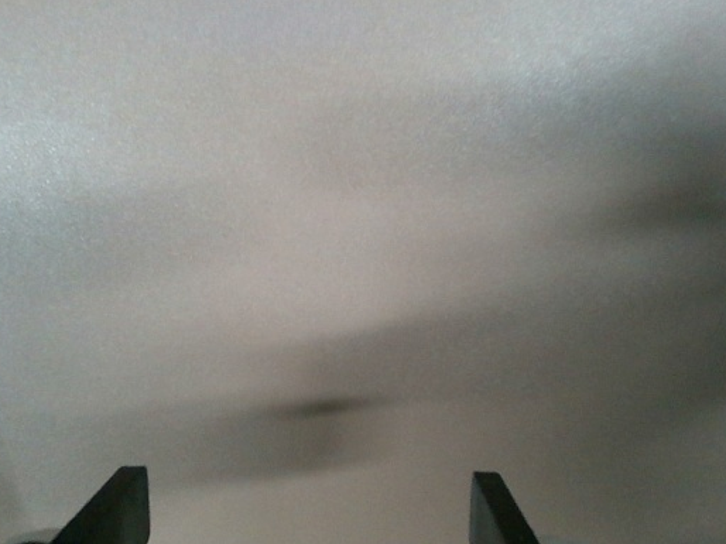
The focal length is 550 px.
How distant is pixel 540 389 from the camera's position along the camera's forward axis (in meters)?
0.22

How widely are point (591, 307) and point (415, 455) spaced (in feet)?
0.30

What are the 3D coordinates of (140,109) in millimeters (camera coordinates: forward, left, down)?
(180, 74, -54)

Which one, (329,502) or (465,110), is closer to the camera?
(465,110)

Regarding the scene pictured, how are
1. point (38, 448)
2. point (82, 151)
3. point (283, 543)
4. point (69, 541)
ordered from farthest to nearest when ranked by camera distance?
point (283, 543), point (38, 448), point (82, 151), point (69, 541)

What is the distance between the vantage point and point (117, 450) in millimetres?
207

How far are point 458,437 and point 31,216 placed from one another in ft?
0.59

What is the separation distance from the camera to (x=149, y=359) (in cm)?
20.0

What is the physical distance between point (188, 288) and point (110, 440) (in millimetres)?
69

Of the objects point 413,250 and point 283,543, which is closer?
point 413,250

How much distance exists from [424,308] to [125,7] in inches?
5.61

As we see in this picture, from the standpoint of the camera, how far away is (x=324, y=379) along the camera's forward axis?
208 millimetres

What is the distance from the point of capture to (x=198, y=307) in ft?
0.65

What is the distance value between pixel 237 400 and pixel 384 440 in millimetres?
60

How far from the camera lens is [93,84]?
0.18 meters

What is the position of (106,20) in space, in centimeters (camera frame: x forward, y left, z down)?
(17.3, 8.2, -8.0)

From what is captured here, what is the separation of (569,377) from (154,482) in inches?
6.71

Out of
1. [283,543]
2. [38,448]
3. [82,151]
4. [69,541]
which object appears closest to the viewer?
[69,541]

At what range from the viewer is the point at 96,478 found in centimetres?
20.9

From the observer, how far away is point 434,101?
0.621ft

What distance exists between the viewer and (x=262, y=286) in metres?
0.20

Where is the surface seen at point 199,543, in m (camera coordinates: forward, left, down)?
(0.220, 0.068, 0.113)

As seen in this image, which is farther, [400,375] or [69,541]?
[400,375]
